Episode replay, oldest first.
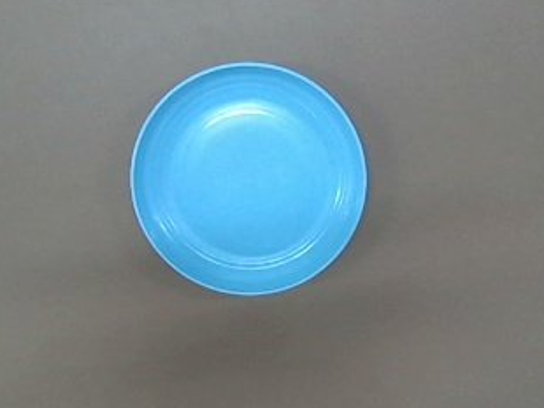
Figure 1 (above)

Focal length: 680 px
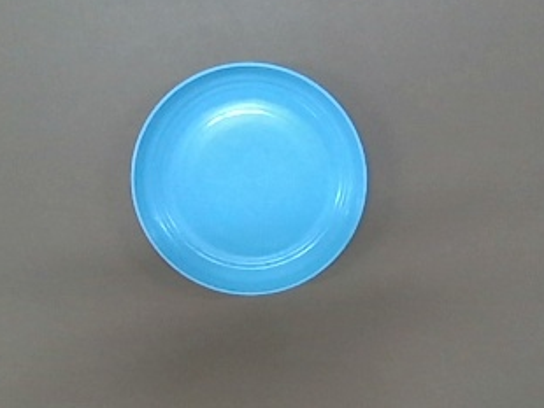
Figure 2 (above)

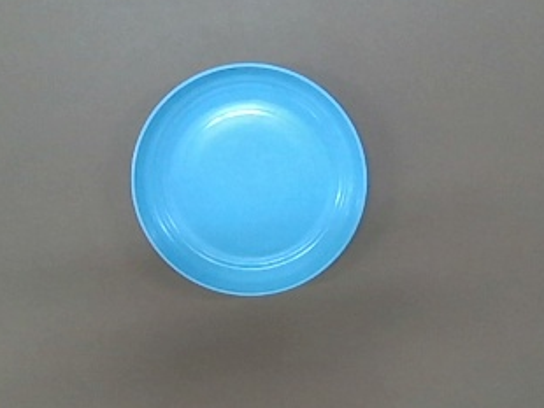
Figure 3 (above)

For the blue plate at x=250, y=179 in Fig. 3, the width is 0.199 meters.
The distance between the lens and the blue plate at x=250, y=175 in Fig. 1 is 0.587 meters.
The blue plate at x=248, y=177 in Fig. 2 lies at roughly 0.588 meters from the camera.
